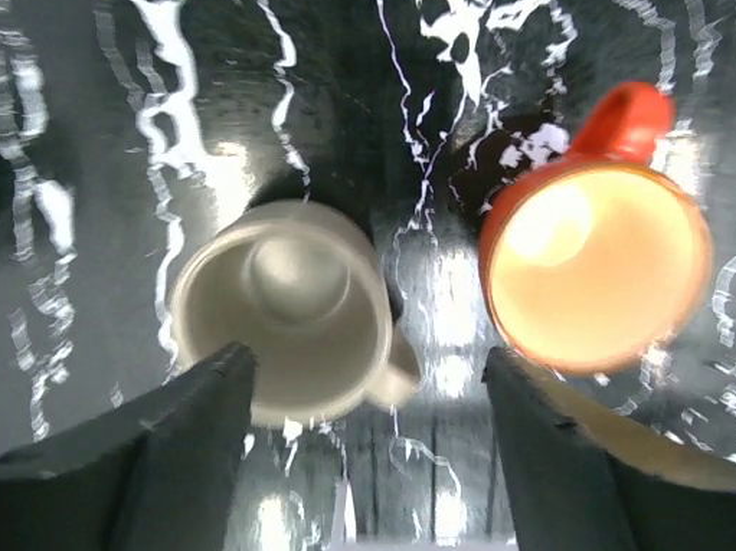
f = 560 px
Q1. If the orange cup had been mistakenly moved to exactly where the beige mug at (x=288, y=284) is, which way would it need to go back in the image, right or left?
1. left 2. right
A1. 2. right

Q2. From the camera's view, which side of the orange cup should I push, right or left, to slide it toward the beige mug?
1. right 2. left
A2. 1. right

